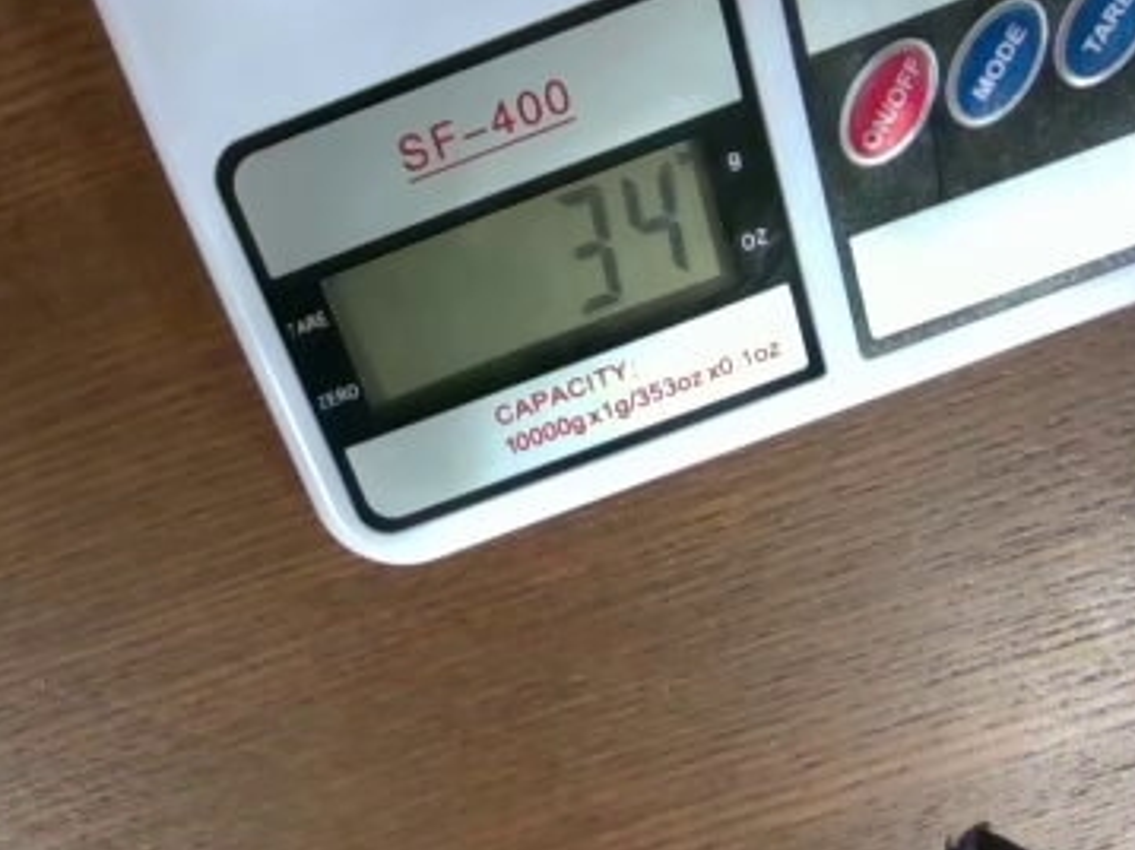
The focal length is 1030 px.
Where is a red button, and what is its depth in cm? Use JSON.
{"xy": [892, 96], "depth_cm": 13.3}
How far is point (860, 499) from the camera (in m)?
0.17
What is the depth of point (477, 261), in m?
0.14
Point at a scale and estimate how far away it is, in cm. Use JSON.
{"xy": [632, 195], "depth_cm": 13.5}
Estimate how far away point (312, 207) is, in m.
0.13
